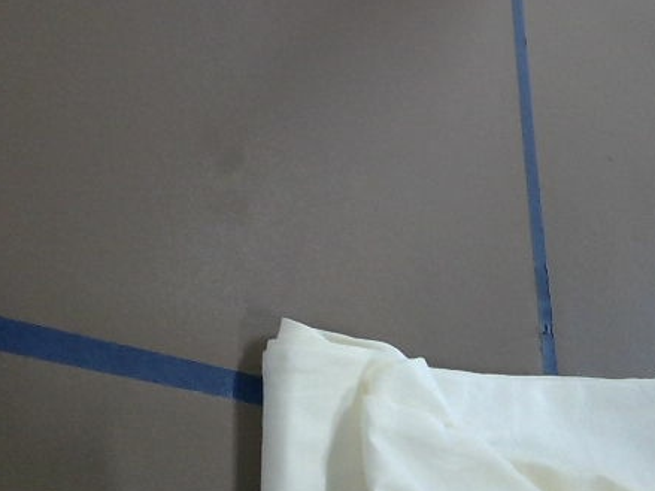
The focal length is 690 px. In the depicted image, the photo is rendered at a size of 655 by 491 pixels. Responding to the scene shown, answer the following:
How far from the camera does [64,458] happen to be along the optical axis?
0.622ft

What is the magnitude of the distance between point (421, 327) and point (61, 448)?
0.154m

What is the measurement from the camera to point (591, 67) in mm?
459

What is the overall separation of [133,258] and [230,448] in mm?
69

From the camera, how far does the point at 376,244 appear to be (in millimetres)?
293

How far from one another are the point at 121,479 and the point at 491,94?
0.917ft

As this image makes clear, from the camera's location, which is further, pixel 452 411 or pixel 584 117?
pixel 584 117

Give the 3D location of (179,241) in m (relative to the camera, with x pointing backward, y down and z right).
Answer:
(-0.237, -0.002, -0.051)

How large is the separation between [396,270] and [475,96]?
128 mm

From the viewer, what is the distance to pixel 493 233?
0.341 meters

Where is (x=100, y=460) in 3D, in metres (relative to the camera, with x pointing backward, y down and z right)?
(-0.196, 0.062, -0.066)

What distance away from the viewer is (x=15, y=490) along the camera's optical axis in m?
0.180

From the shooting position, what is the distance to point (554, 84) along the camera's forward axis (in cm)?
42.4

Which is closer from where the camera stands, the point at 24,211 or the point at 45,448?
the point at 45,448

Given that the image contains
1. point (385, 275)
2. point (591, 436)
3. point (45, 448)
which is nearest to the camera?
point (45, 448)

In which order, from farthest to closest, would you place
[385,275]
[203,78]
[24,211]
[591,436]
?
[591,436], [385,275], [203,78], [24,211]

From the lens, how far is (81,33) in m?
0.243

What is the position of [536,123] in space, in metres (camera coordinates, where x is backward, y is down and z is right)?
(-0.399, -0.068, 0.116)

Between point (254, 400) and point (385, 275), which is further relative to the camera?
point (385, 275)

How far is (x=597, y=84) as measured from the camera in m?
0.456

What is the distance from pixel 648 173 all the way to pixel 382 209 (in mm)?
236

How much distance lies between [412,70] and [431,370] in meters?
0.152

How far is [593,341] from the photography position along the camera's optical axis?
14.11 inches
